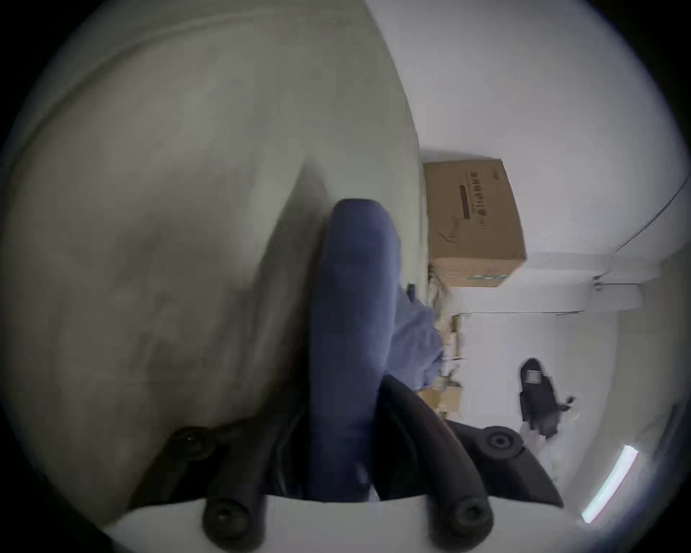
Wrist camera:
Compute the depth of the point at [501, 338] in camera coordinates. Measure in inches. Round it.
84 inches
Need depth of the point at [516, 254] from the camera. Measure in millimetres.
704 millimetres
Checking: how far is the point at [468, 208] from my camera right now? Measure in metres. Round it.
0.85 metres
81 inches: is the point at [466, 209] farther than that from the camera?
no
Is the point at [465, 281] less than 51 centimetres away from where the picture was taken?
no
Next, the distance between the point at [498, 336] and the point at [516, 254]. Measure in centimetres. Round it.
212 centimetres
